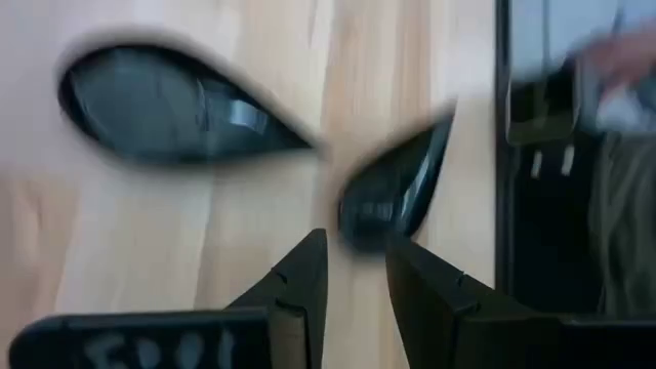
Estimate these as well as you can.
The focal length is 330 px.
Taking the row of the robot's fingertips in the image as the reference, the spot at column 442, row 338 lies below it.
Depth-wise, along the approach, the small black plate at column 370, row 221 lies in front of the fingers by 57 mm.
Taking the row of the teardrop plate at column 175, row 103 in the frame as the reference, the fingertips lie below it.
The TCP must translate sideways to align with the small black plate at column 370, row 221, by 10 mm right.
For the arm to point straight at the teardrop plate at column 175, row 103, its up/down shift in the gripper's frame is 42 mm up.
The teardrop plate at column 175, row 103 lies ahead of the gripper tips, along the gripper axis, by 43 mm.
